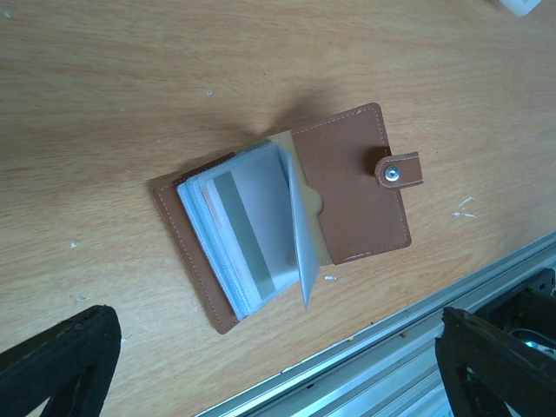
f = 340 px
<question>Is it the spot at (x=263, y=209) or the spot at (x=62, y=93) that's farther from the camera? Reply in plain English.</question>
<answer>My answer is the spot at (x=263, y=209).</answer>
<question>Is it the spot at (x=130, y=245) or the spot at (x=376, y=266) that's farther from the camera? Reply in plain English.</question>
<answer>My answer is the spot at (x=376, y=266).</answer>
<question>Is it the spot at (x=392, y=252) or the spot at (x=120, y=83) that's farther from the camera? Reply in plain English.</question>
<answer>My answer is the spot at (x=392, y=252).</answer>
